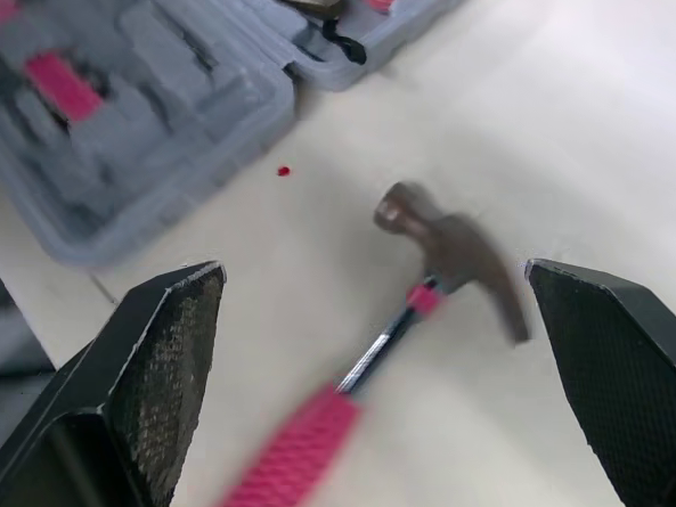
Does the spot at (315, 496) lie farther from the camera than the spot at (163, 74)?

no

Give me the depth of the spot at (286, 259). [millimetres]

180mm

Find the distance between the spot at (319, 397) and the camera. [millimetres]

159mm

